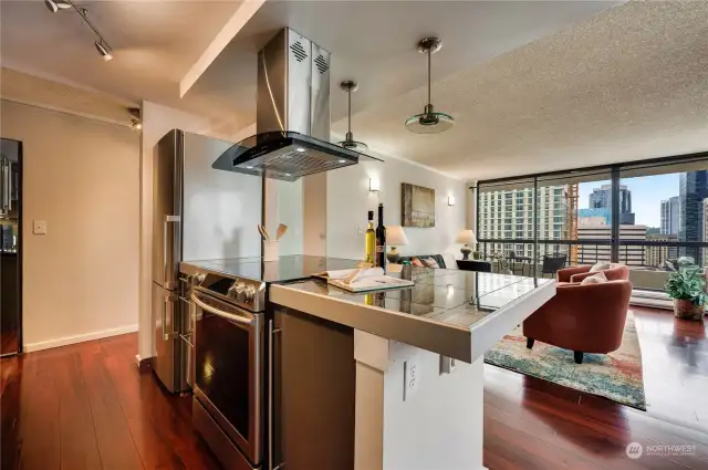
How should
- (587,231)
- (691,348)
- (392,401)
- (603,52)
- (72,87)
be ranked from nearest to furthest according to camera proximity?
1. (392,401)
2. (603,52)
3. (72,87)
4. (691,348)
5. (587,231)

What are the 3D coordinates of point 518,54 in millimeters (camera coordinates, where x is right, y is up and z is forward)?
(1134, 1245, 2154)

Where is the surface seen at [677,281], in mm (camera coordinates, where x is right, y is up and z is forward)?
(4305, -618, 4152)

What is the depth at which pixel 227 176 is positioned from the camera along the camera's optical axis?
2.36 m

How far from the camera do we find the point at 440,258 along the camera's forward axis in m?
5.61

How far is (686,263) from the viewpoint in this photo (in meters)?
4.48

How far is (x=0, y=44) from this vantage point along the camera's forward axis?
6.14 ft

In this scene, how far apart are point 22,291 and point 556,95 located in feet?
16.6

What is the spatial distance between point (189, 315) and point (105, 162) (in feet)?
7.86

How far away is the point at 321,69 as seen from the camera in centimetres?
176

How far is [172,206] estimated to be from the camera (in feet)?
6.98

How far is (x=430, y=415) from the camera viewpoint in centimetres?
110

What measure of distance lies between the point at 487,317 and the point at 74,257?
3.87 m

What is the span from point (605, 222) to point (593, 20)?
16.1ft

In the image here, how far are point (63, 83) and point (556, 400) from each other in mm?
4270

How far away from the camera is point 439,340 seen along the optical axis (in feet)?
2.40

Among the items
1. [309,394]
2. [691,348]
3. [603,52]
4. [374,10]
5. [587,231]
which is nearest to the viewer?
[309,394]

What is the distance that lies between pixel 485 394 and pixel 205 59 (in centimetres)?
297

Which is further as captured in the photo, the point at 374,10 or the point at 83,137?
the point at 83,137

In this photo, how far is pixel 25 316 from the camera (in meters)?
2.82

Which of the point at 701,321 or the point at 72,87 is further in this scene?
the point at 701,321

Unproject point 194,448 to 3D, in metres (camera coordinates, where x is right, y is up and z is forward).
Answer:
(-0.83, -1.11, 1.63)

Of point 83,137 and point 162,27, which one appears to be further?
point 83,137
